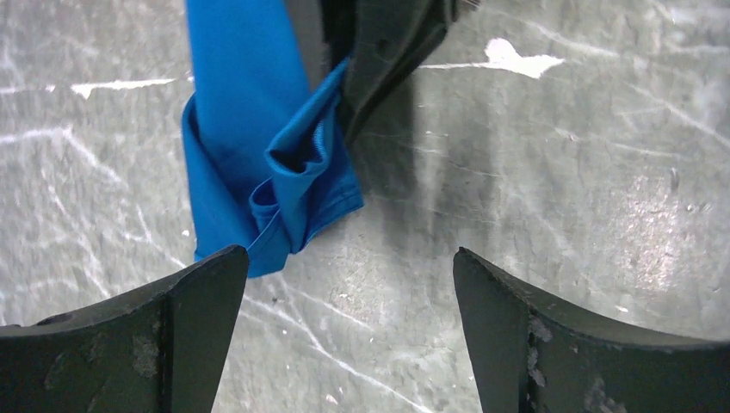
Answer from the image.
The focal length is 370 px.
The gripper's remaining advance to be level with the blue napkin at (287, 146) is 3 cm.
The blue napkin is positioned to the gripper's left.
